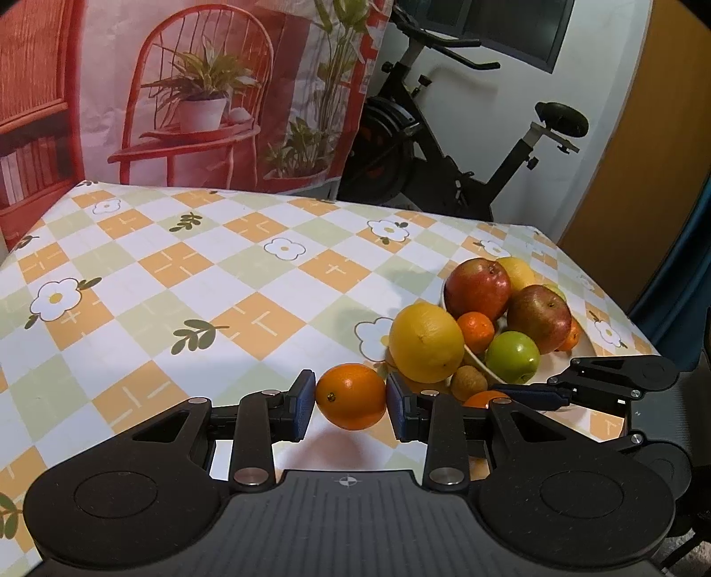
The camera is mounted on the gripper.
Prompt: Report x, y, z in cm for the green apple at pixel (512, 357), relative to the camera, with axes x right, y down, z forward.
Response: [12.6, 4.4, 23.1]

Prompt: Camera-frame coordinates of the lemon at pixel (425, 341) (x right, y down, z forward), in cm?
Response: [5.0, 2.7, 21.1]

